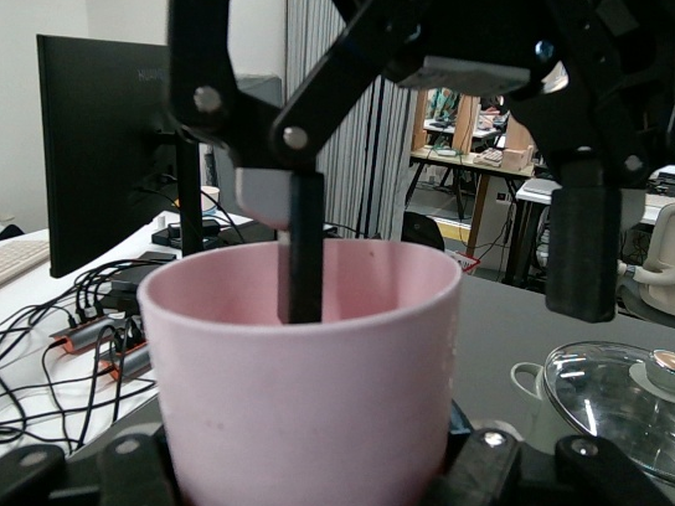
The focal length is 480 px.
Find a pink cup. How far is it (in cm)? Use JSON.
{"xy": [309, 422], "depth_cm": 7.9}
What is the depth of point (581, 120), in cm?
15.7
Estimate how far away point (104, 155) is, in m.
0.72
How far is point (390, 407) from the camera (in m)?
0.08
